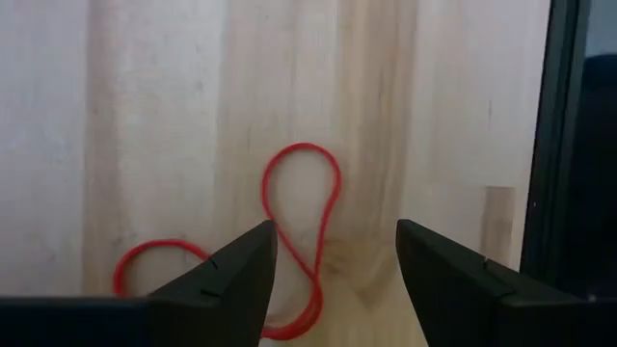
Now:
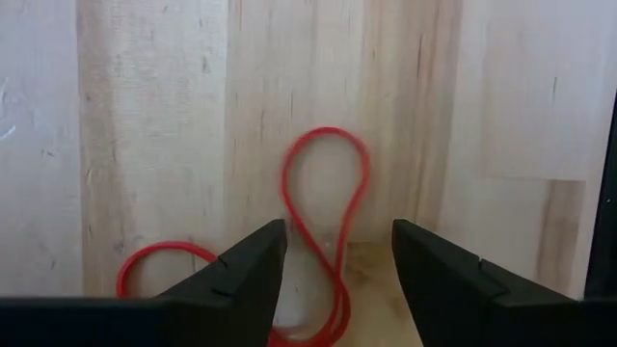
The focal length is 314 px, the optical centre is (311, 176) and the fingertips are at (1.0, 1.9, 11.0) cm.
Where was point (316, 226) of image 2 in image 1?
[293, 227]
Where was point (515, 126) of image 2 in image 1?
[458, 142]
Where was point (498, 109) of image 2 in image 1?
[445, 127]
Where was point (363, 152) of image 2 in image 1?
[335, 164]
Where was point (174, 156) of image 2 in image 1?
[170, 164]
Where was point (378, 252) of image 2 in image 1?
[347, 248]
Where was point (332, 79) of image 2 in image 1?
[309, 100]
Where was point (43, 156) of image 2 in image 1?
[51, 162]
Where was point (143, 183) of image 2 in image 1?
[141, 187]
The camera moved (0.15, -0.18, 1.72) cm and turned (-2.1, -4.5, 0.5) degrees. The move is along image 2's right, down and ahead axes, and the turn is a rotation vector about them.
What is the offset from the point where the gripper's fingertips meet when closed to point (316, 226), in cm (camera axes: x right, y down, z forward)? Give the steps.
Match in image 1: (293, 227)
Lens distortion: small
Corrected for the turn = (293, 227) rotated by (2.1, 4.5, -0.5) degrees = (318, 215)
Shift in y = 215 - 226 = -11 px
Pixels from centre = 215 - 176 = 39 px
Depth = (focal length * move down - pixels from centre * move ahead) / shift = (314 * (-0.18) - 39 * 1.72) / (-11) = (-56.52 - 67.08) / (-11) = -123.6 / (-11) = 11.2 cm
Right of the camera = (x - centre x) * depth / focal length = (316 - 311) * 11.2 / 314 = 0.2 cm
Down from the camera = (y - centre y) * depth / focal length = (226 - 176) * 11.2 / 314 = 1.8 cm
Offset = (right, down, depth) - fingertips = (0.2, 1.8, 11.2) - (1.0, 1.9, 11.0) = (-0.8, -0.1, 0.2) cm
Between the fingers? yes
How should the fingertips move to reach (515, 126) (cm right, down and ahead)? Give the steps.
Match in image 1: (458, 142)
Lens distortion: small
Corrected for the turn = (458, 142) rotated by (2.1, 4.5, -0.5) degrees = (490, 127)
Shift in x = 490 - 515 = -25 px
Pixels from centre = 490 - 311 = 179 px
Depth = (focal length * move right - pixels from centre * move ahead) / shift = (314 * 0.15 - 179 * 1.72) / (-25) = (47.1 - 307.88) / (-25) = -260.78 / (-25) = 10.4 cm
Right of the camera = (x - centre x) * depth / focal length = (515 - 311) * 10.4 / 314 = 6.8 cm
Down from the camera = (y - centre y) * depth / focal length = (126 - 176) * 10.4 / 314 = -1.7 cm
Offset = (right, down, depth) - fingertips = (6.8, -1.7, 10.4) - (1.0, 1.9, 11.0) = (5.8, -3.6, -0.6) cm
Between the fingers? no
